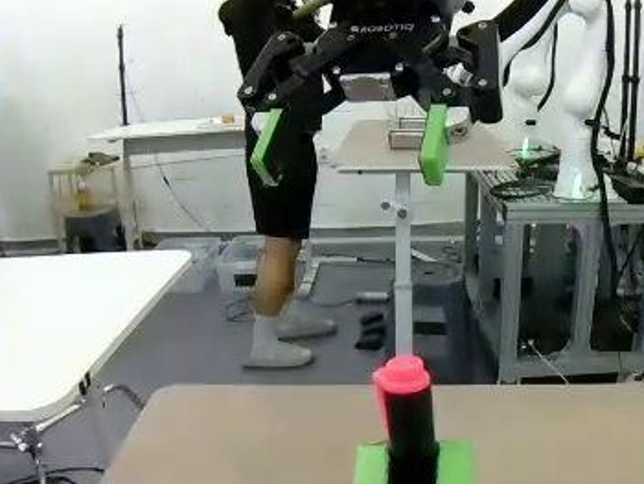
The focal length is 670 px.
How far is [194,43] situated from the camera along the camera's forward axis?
377.3 centimetres

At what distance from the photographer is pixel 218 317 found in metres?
3.344

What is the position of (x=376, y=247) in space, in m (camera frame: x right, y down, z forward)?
(0.334, 0.033, 4.134)

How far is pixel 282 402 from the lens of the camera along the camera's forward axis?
0.717 metres

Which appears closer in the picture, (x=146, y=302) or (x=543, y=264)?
(x=146, y=302)

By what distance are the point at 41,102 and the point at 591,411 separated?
401.3 cm

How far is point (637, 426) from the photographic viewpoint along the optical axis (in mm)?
616

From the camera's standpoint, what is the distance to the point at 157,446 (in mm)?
639

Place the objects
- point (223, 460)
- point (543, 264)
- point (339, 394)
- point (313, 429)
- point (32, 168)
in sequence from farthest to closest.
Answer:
point (32, 168) > point (543, 264) > point (339, 394) > point (313, 429) > point (223, 460)

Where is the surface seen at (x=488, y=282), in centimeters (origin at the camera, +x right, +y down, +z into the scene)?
(70.8, 16.9, 278.6)

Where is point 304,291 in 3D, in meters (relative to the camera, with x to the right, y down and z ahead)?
(-0.096, 0.264, 3.580)

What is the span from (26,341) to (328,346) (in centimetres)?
215.5

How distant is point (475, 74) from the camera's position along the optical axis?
1.125 feet

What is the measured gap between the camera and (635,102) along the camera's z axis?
2.476 m

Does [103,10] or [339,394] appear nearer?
[339,394]

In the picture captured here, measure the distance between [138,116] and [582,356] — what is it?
2.879 meters

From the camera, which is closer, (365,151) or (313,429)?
(313,429)

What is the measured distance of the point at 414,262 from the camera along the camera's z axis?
3.569 metres

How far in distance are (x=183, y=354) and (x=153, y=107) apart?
5.443 feet

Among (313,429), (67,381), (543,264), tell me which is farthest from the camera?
(543,264)

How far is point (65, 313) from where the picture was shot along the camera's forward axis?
3.244ft

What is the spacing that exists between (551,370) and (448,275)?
1.042m

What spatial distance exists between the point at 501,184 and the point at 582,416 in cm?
193.3
